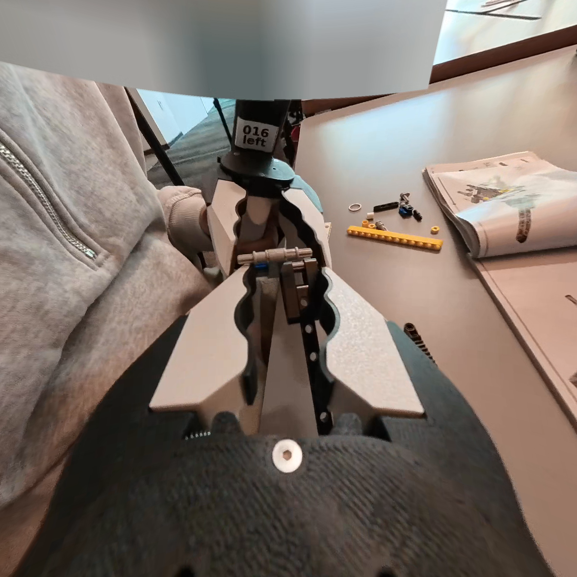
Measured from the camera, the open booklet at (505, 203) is 0.237 meters away.
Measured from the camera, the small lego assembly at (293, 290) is 0.140 meters away.
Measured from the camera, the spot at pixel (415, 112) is 0.489 meters away.
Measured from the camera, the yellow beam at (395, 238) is 0.270 meters away.
